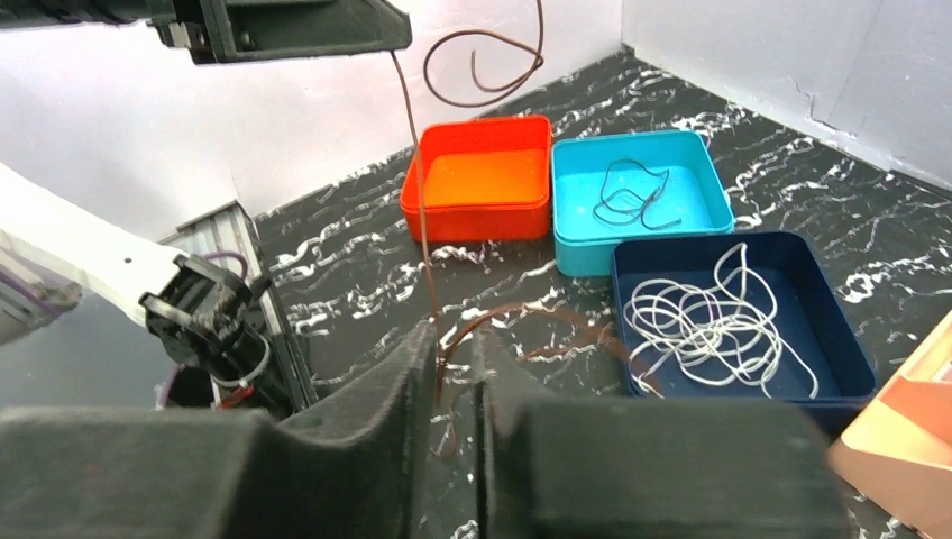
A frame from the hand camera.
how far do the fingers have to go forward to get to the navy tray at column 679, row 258 10.1 inches
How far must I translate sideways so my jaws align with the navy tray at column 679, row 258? 8.9 inches to the right
